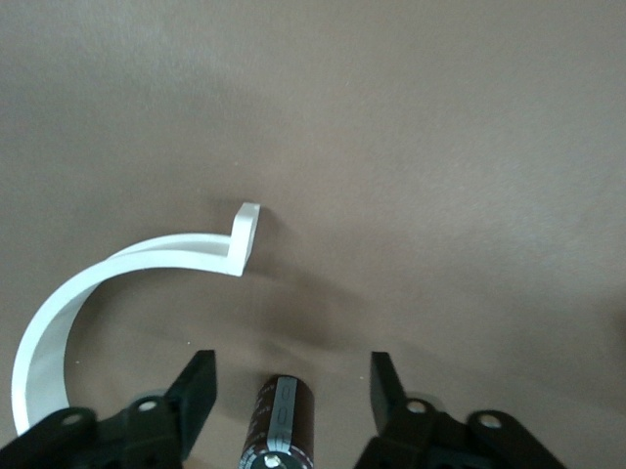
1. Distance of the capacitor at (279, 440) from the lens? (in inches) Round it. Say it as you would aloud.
Six inches
